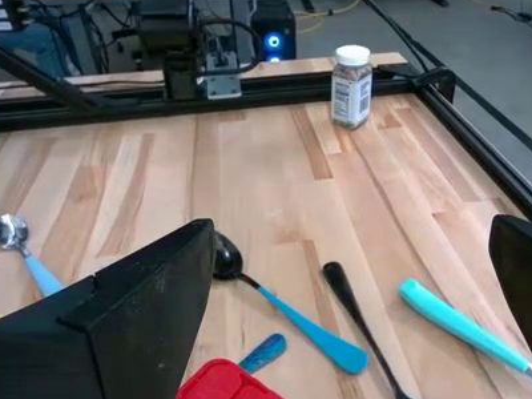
Prompt: Compute the up-down displacement of the blue-handled spoon located at 346,354 from the gripper's pointing axis in the end effector's frame. (Unit: centimetres)
Response: down: 19.1 centimetres

Prompt: I need to point straight at the red lid located at 222,387. How much left/right, how much up/down, in centimetres?
Response: left: 6.3 centimetres, down: 13.3 centimetres

Prompt: Measured only along the gripper's pointing direction, how far away from the fingertips is the red lid located at 222,387, in centimetres?
Response: about 7.7 centimetres

Prompt: Along the approach vector, what's the offset from the TCP to the blue-handled spoon located at 346,354, in centimetres?
Response: about 16.1 centimetres

